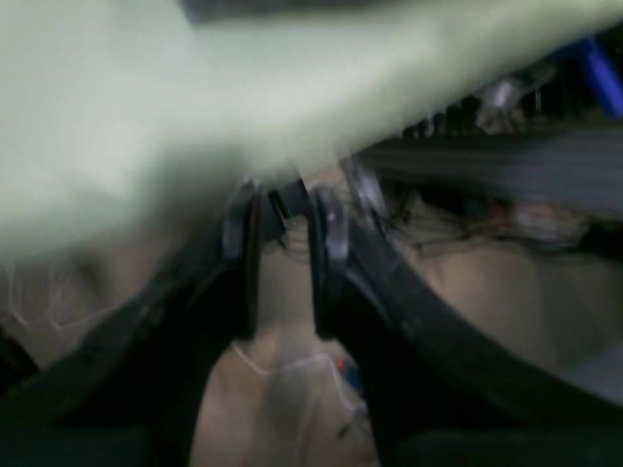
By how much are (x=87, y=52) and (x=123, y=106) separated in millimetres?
25

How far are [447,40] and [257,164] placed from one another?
11.1 centimetres

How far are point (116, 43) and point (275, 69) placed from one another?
7.0 cm

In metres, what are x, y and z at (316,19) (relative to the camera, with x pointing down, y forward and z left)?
(-0.098, 0.163, -0.002)

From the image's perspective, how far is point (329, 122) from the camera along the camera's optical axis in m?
0.177

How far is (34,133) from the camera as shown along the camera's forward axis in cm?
14.7

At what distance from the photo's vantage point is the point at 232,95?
163 millimetres

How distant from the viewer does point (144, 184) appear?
16.3 cm

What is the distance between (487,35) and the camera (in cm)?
18.4

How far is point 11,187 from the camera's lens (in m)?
0.150

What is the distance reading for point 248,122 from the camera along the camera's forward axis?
168mm

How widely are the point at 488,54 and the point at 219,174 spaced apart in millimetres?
154

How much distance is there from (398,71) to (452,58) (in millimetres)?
32

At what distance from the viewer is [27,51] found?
140mm

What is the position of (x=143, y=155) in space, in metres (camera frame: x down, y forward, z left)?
(-0.036, 0.160, 0.079)

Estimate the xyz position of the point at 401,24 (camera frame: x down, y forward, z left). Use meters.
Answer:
(-0.099, 0.170, -0.042)

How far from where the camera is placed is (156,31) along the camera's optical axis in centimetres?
14.9

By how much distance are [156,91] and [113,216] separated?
63 mm
